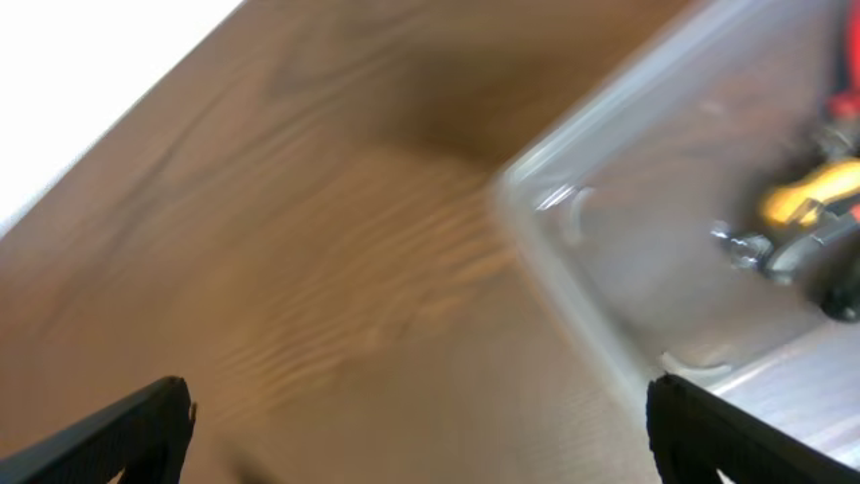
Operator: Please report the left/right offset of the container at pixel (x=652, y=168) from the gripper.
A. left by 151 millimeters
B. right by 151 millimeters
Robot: B. right by 151 millimeters
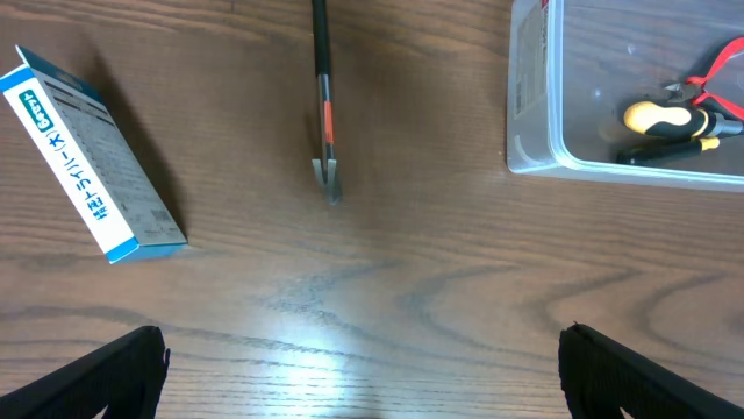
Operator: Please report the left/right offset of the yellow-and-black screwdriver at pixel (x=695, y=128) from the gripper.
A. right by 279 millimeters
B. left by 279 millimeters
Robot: A. right by 279 millimeters
